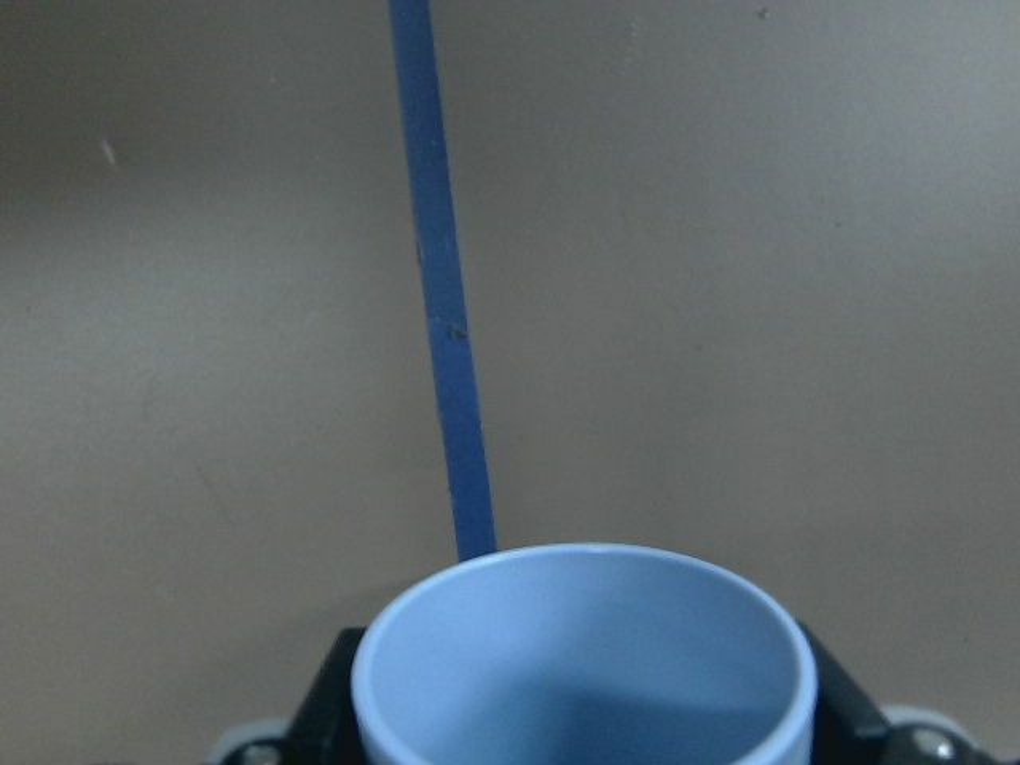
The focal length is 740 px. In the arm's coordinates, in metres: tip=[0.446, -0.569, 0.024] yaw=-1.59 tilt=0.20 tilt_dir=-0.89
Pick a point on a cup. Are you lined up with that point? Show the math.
Cup: pixel (564, 654)
Where the gripper would land: (566, 648)
Gap right in the image ~ -0.001 m
Gap up in the image ~ -0.001 m
Image right, in the arm's axes = (cos(yaw), sin(yaw)) = (cos(-1.59), sin(-1.59)) = (-0.019, -1.000)
Image up, in the arm's axes = (-sin(yaw), cos(yaw)) = (1.000, -0.019)
Move = gap right * image right + gap up * image up = -0.001 * (-0.019, -1.000) + (-0.001) * (1.000, -0.019) = (-0.001, 0.001) m
New position = tip + move = (0.446, -0.569) + (-0.001, 0.001) = (0.445, -0.568) m
Distance to move = sqrt((-0.001)**2 + 0.001**2) = 0.001 m
Lined up (within 0.02 m)? 0.001 < 0.02, so yes
